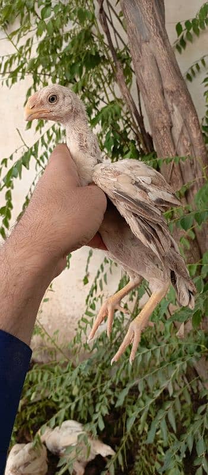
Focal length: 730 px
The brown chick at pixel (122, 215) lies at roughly 24 inches from the camera.
